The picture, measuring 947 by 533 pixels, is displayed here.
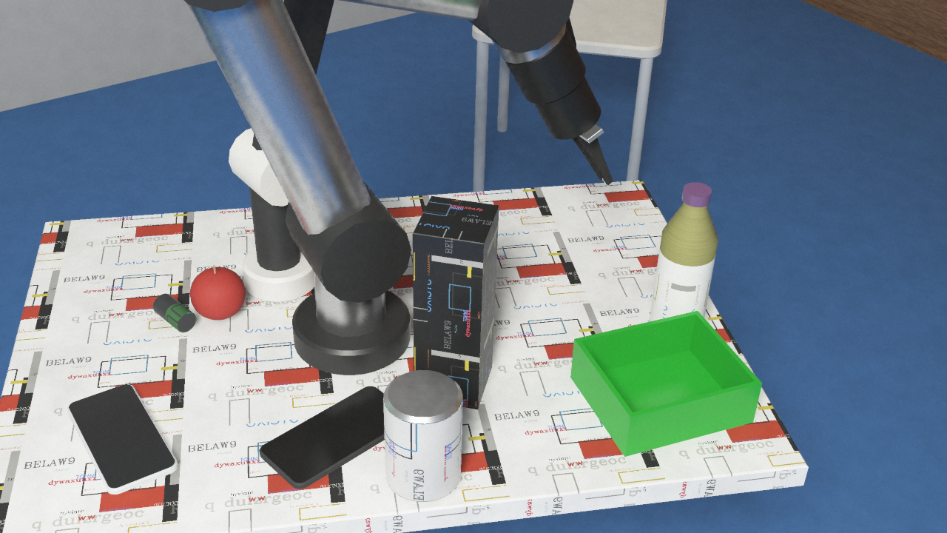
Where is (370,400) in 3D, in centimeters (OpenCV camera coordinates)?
(-10.9, 14.2, 117.6)

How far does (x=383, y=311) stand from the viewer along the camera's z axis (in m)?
1.239

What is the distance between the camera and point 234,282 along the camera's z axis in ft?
4.175

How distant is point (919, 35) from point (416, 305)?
3044 mm

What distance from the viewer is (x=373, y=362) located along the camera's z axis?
121.4cm

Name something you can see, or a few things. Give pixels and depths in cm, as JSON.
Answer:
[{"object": "bin", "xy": [661, 378], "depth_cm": 122.4}, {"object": "can", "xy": [422, 435], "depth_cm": 101.7}]

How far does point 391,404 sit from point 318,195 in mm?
226

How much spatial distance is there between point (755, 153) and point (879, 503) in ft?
4.214

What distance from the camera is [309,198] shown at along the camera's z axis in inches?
43.48

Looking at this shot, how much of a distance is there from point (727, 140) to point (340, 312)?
2.141 meters

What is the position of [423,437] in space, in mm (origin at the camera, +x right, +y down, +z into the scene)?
(-46, 156, 1018)

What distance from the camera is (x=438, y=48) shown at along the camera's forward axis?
3580 mm

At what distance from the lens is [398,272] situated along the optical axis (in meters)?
1.177

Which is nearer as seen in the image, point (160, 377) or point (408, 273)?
point (160, 377)

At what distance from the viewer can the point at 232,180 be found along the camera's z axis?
2880 mm

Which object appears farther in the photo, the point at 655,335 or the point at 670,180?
the point at 670,180

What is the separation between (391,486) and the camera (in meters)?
1.076

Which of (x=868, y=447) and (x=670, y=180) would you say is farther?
(x=670, y=180)
